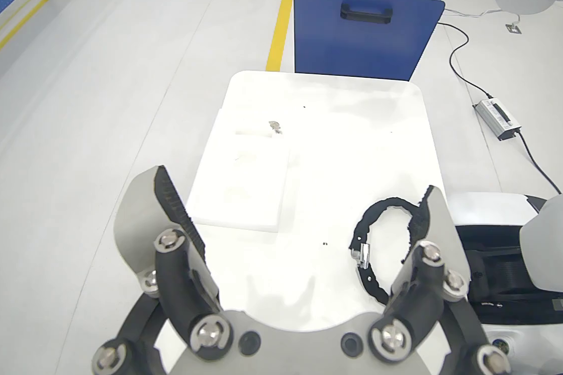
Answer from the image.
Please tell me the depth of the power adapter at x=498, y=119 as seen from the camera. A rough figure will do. 142 cm
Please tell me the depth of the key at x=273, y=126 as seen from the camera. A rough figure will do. 62 cm
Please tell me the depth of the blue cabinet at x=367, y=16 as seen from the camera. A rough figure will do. 64 cm
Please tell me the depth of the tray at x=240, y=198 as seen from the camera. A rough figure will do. 53 cm
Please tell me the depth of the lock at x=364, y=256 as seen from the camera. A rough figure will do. 47 cm
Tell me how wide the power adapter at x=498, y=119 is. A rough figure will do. 16 cm
